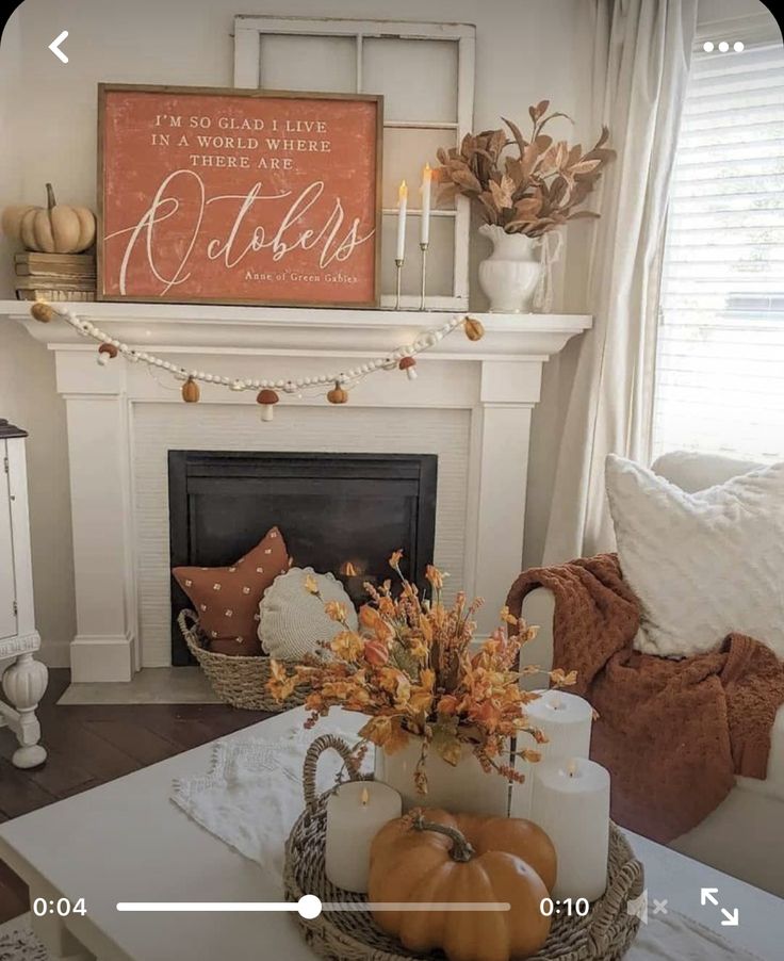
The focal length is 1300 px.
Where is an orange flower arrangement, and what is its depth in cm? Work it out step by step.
Position in the image: (423, 677)
Opposite edges: (272, 662), (572, 683)
Size in the image = √((572 − 272)² + (683 − 662)²) = 301 px
Physical size ≈ 47.1 cm
Depth = focal length × physical size ÷ size in the image = 1300 × 47.1 ÷ 301 = 203.4 cm
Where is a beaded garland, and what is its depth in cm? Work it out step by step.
Position in the image: (263, 387)
Opposite edges: (33, 316), (477, 339)
Size in the image = √((477 − 33)² + (339 − 316)²) = 445 px
Physical size ≈ 118.0 cm
Depth = focal length × physical size ÷ size in the image = 1300 × 118.0 ÷ 445 = 344.7 cm
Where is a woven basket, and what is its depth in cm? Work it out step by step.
Position in the image: (234, 672)
Opposite edges: (177, 622), (287, 710)
Size in the image = √((287 − 177)² + (710 − 622)²) = 141 px
Physical size ≈ 38.4 cm
Depth = focal length × physical size ÷ size in the image = 1300 × 38.4 ÷ 141 = 354.0 cm
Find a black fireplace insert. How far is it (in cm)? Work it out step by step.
Position in the image: (303, 510)
Opposite edges: (170, 517), (435, 508)
Size in the image = √((435 − 170)² + (517 − 508)²) = 265 px
Physical size ≈ 77.4 cm
Depth = focal length × physical size ÷ size in the image = 1300 × 77.4 ÷ 265 = 379.7 cm
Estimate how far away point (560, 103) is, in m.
3.473
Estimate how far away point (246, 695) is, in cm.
357.2
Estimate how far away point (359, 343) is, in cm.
357.1
